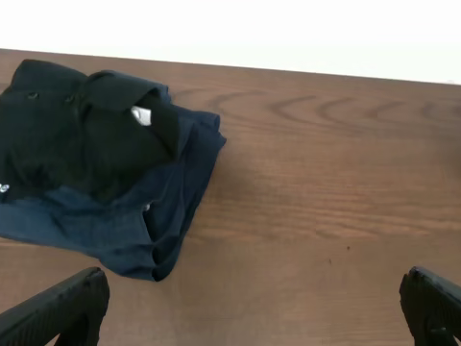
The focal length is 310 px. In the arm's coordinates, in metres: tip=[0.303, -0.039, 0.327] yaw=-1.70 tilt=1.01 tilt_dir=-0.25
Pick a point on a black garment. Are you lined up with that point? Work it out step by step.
Black garment: pixel (67, 138)
Where the gripper would land if lowered vertically: (199, 339)
Gap right in the picture ≈ -0.172 m
Gap up in the picture ≈ 0.188 m
Picture right, in the arm's axes = (cos(yaw), sin(yaw)) = (cos(-1.70), sin(-1.70)) = (-0.129, -0.992)
Picture up, in the arm's axes = (-sin(yaw), cos(yaw)) = (0.992, -0.129)
Move = gap right · picture right + gap up · picture up = -0.172 · (-0.129, -0.992) + 0.188 · (0.992, -0.129) = (0.209, 0.146) m
New position = tip + move = (0.303, -0.039) + (0.209, 0.146) = (0.512, 0.107) m
Length of the move = √(0.209² + 0.146²) = 0.255 m
Lined up (within 0.02 m)? 0.255 ≥ 0.02, so no
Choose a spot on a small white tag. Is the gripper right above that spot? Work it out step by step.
Small white tag: pixel (142, 113)
Where the gripper would land if lowered vertically: (199, 339)
Gap right in the picture ≈ -0.106 m
Gap up in the picture ≈ 0.257 m
Picture right, in the arm's axes = (cos(yaw), sin(yaw)) = (cos(-1.70), sin(-1.70)) = (-0.129, -0.992)
Picture up, in the arm's axes = (-sin(yaw), cos(yaw)) = (0.992, -0.129)
Move = gap right · picture right + gap up · picture up = -0.106 · (-0.129, -0.992) + 0.257 · (0.992, -0.129) = (0.269, 0.072) m
New position = tip + move = (0.303, -0.039) + (0.269, 0.072) = (0.572, 0.033) m
Length of the move = √(0.269² + 0.072²) = 0.278 m
Lined up (within 0.02 m)? 0.278 ≥ 0.02, so no
